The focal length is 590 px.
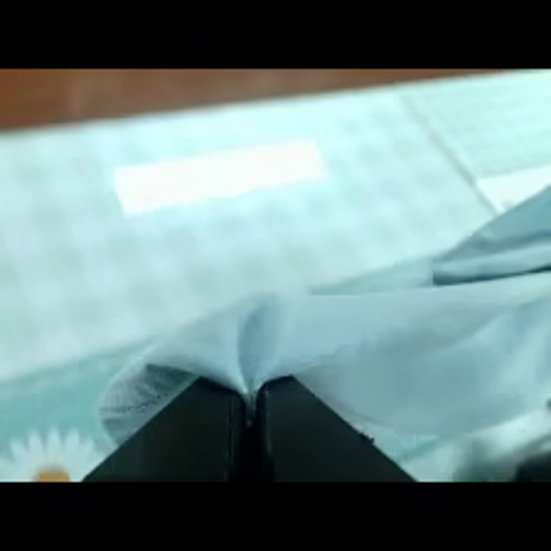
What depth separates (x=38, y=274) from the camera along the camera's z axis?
70.6 cm

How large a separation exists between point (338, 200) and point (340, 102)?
0.781ft

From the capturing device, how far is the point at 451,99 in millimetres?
1151

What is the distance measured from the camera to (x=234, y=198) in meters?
0.858

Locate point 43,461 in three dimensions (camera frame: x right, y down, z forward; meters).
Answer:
(-0.216, 0.178, 0.596)

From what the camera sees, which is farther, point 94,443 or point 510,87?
point 510,87

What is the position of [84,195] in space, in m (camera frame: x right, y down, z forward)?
(-0.229, -0.119, 0.788)

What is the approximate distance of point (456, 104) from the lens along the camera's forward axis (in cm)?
114.6

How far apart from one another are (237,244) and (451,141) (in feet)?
1.663

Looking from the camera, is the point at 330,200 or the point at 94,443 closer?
the point at 94,443

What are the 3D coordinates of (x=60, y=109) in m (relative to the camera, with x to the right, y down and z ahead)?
(-0.281, -0.251, 0.844)

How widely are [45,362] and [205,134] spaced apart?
440 mm

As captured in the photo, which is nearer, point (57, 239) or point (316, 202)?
point (57, 239)

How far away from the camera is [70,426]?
62.1 cm

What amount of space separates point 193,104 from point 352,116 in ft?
0.949

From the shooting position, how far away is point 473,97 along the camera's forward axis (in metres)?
1.177

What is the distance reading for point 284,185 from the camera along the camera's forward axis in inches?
35.42

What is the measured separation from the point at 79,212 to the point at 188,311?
19.6cm

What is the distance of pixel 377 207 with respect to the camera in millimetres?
929

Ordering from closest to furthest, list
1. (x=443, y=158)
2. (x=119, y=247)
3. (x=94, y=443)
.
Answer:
(x=94, y=443)
(x=119, y=247)
(x=443, y=158)

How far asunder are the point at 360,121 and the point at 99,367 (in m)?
0.639

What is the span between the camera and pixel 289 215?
0.869 m

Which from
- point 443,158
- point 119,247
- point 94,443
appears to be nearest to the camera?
point 94,443
